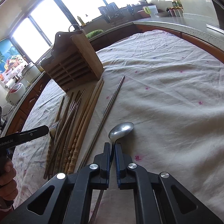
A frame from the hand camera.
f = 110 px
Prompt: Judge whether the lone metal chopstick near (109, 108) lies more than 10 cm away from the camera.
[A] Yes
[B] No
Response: A

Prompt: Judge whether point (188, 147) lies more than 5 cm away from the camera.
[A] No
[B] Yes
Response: B

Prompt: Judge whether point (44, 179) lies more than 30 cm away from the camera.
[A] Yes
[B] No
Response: B

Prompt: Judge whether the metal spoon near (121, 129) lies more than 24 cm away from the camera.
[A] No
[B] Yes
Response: A

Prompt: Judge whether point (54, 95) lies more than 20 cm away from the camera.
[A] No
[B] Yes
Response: B

